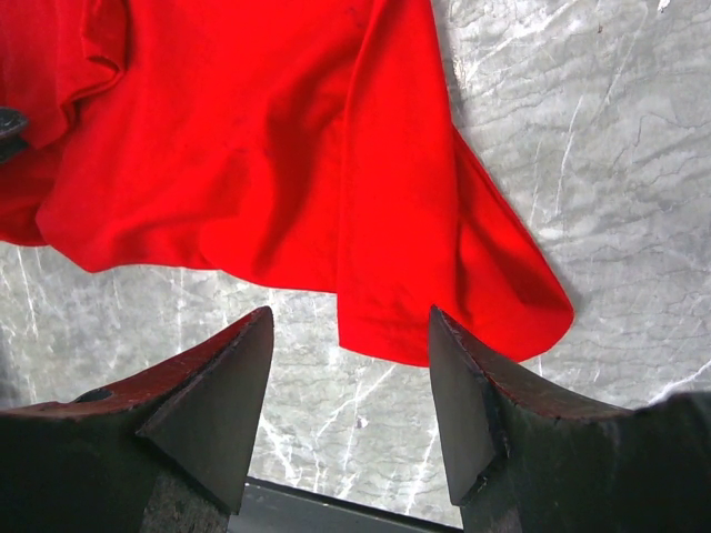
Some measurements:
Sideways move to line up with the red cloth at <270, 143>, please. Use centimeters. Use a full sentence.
Relative to the jaws, the side-to-side position of the red cloth at <270, 143> is 4.2 centimeters left.
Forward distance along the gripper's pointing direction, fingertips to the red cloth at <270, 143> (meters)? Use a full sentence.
Counting only the direction the gripper points, the red cloth at <270, 143> is ahead of the jaw tips by 0.101 meters.
